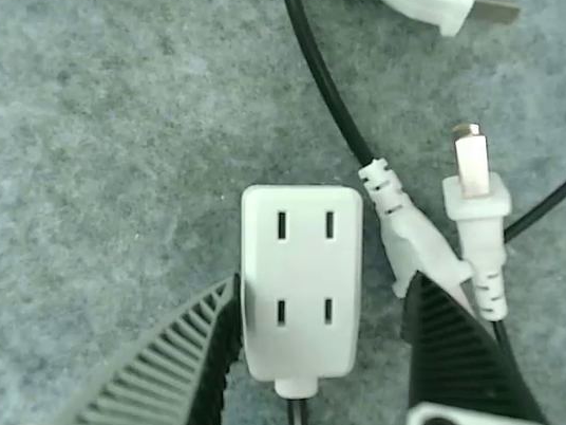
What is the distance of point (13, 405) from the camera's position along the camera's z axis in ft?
0.436

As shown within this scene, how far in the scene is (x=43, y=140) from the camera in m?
0.115

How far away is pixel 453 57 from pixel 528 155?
32 mm

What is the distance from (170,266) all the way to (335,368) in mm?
49

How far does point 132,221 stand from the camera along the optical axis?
0.122 m

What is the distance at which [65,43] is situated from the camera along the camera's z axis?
4.33 inches

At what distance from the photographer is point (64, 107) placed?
0.113 meters

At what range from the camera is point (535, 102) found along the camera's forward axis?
4.69 inches

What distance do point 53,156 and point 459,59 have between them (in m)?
0.101

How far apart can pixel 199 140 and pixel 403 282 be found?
65mm

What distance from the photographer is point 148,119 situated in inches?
4.54

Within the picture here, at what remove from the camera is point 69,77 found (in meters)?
0.112

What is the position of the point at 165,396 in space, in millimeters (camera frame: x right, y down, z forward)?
(-21, 32, 85)

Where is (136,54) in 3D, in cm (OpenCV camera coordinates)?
(-3.4, -3.7, 11.2)

